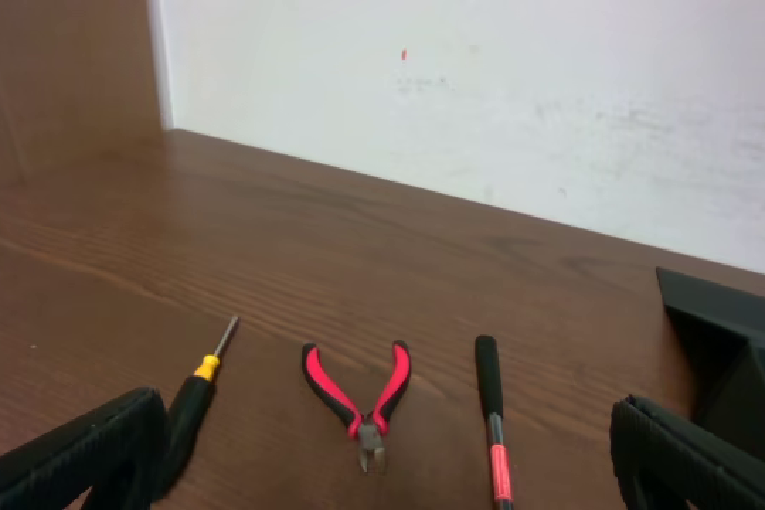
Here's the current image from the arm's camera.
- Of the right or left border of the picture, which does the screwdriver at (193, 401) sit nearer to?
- left
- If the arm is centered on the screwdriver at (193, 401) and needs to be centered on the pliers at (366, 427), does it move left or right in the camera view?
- right
